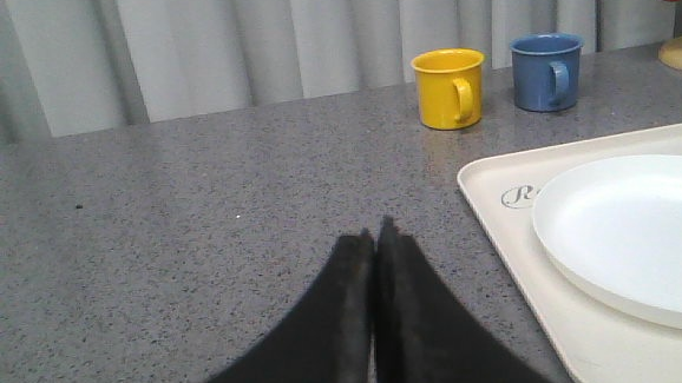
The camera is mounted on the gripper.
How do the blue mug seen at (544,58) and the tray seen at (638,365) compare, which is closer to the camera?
tray
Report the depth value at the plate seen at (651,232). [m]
0.408
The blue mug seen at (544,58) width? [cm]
6.7
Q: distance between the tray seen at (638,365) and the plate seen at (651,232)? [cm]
12.8
